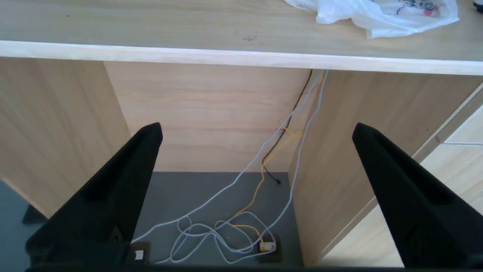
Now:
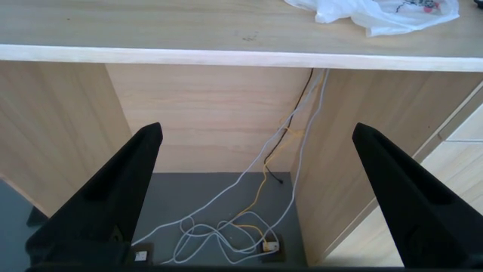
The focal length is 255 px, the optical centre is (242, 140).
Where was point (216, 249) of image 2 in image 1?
[213, 249]
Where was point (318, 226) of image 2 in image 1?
[315, 226]
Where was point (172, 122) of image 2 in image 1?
[170, 121]
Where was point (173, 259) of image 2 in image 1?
[170, 258]
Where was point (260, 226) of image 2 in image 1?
[257, 226]
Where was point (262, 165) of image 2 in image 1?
[260, 165]
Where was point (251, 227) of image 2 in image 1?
[248, 227]
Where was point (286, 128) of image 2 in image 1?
[284, 129]
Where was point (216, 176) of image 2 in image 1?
[214, 175]
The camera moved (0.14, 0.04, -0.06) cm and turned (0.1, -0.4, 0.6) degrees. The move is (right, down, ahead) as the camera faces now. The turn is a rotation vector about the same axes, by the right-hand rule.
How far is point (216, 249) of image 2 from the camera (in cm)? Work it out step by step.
In image 1: (213, 249)
Lens distortion: small
Corrected for the turn = (213, 249) rotated by (-0.1, 0.4, -0.6) degrees = (216, 250)
Shift in y = 250 - 249 = 1 px, too small to triangulate
Depth: about 106.7 cm
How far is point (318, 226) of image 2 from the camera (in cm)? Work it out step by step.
In image 1: (315, 226)
Lens distortion: small
Corrected for the turn = (315, 226) rotated by (-0.1, 0.4, -0.6) degrees = (318, 226)
Shift in x = 318 - 318 = 0 px, too small to triangulate
Depth: about 93.5 cm
